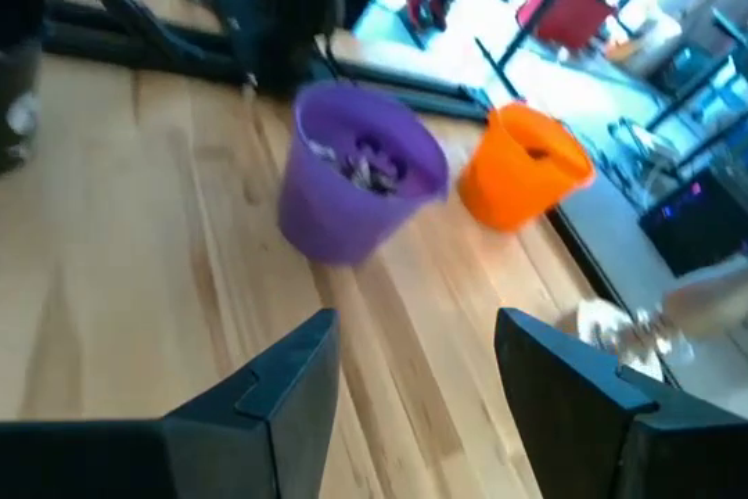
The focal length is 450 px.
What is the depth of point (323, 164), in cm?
34.1
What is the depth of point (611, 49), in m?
4.931
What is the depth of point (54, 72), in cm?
42.3
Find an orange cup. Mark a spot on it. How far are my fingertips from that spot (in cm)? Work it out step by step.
Where the fingertips would meet: at (427, 327), depth ≈ 10.9 cm
Orange cup: at (527, 165), depth ≈ 51.9 cm
Ahead = object depth - fingertip depth = 51.9 - 10.9 = 41.0 cm
Right of the fingertips ≈ 15.5 cm
Down from the fingertips ≈ -11.7 cm
Distance = √(ahead² + right² + down²) = √(41.0² + 15.5² + (-11.7)²) = 45.4 cm
